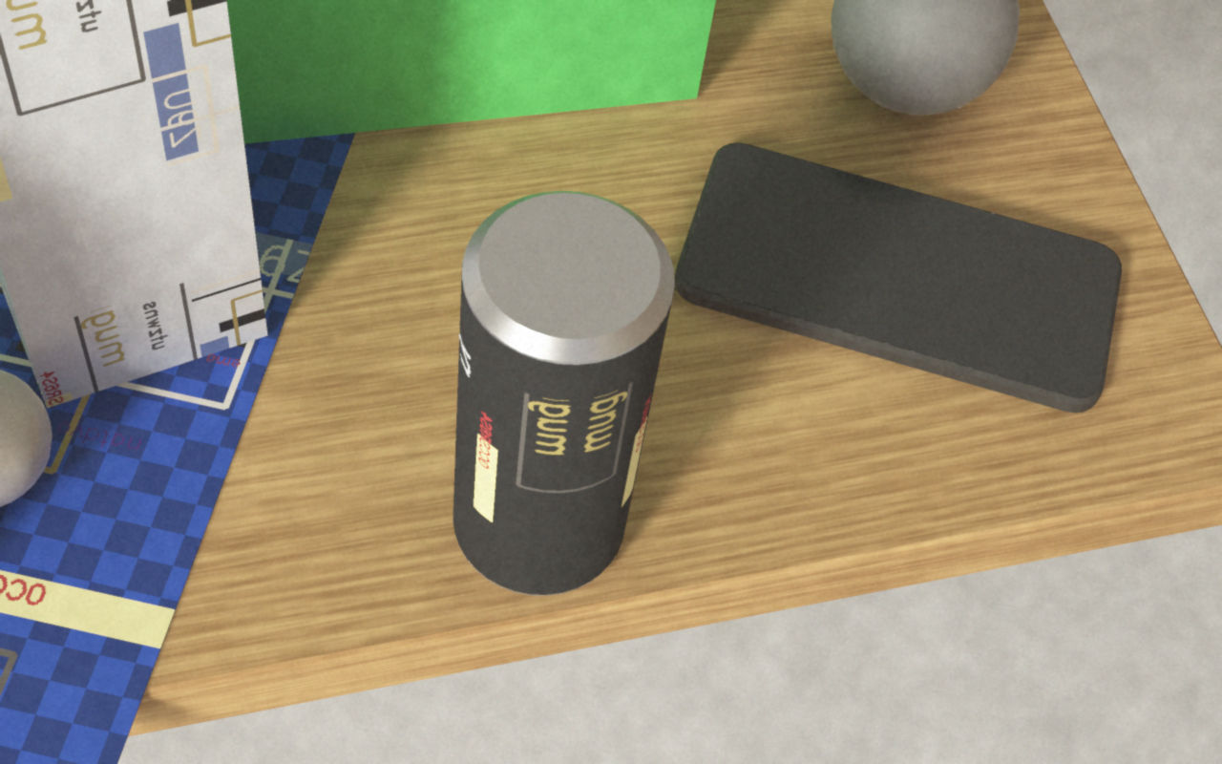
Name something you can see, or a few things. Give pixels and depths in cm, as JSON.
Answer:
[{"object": "phone", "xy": [902, 276], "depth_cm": 60.5}]

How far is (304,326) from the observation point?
581mm

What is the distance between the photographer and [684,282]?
23.43 inches

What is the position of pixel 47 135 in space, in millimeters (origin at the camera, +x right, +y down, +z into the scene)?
(-146, -64, 460)

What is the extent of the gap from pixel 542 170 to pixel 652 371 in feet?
0.62

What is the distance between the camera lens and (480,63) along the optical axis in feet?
2.00

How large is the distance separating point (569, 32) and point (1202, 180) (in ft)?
4.52

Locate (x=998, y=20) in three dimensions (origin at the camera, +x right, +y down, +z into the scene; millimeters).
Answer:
(134, -125, 612)

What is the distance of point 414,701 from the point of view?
56.67 inches

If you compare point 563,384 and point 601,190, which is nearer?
point 563,384

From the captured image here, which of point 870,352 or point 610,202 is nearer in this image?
point 610,202

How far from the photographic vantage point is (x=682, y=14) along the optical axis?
0.61 m

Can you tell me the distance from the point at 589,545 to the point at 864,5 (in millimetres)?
226

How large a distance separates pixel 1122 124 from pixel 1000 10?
132.3cm

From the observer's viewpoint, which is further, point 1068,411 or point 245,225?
point 1068,411

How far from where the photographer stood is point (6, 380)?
515 millimetres

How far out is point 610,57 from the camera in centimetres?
62.2

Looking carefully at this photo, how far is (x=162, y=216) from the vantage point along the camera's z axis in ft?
1.66
